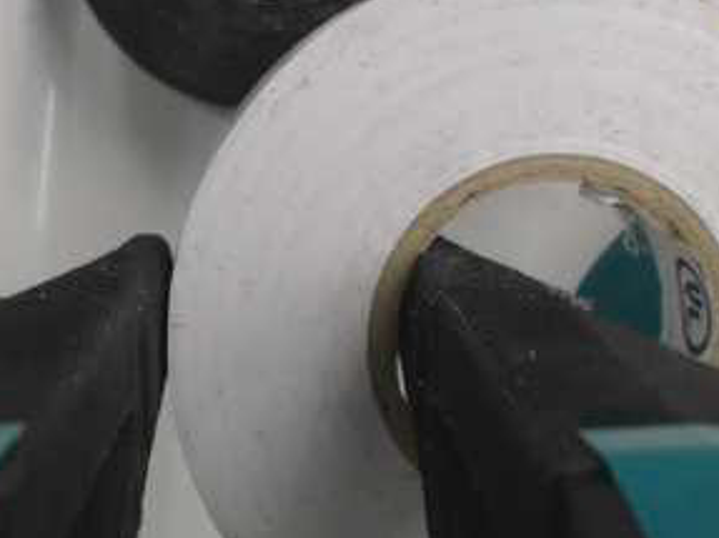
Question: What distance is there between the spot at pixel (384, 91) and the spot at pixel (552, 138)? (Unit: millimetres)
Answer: 14 mm

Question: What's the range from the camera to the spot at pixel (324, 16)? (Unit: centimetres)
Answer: 21.6 cm

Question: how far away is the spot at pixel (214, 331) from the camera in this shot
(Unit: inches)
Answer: 5.2 in

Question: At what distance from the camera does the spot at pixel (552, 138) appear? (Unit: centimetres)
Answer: 13.3 cm

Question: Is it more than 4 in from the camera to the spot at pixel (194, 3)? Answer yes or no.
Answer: yes

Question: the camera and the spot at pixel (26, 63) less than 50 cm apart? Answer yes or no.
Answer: yes

